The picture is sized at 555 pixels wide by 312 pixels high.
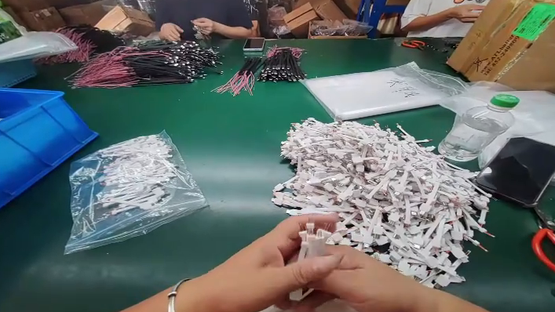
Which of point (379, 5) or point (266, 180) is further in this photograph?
point (379, 5)

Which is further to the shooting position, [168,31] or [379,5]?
[379,5]

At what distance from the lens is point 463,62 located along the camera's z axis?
69.6cm

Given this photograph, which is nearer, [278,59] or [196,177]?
[196,177]

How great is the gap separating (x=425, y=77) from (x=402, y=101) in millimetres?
192

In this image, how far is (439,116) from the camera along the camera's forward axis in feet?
1.864

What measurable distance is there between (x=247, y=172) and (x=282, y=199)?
0.105 meters

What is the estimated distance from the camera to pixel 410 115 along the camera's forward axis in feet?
1.850

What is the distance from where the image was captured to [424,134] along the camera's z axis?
518mm

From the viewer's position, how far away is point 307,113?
0.577m

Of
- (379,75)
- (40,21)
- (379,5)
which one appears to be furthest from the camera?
(40,21)

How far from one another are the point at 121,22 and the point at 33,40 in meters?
2.209

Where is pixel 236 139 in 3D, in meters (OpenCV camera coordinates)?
(-0.090, -0.049, 0.528)

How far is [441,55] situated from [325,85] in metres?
0.584

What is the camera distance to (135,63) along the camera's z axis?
704mm

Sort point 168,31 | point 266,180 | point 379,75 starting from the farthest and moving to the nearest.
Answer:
1. point 168,31
2. point 379,75
3. point 266,180

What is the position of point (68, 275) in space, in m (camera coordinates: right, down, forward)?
(-0.258, 0.195, 0.312)

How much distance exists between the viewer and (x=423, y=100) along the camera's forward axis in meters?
0.580

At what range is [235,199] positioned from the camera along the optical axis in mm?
398

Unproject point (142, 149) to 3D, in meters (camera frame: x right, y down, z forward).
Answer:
(-0.257, -0.018, 0.463)

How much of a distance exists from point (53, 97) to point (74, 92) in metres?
0.356

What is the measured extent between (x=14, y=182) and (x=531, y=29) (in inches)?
41.09

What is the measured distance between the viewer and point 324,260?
0.203 m
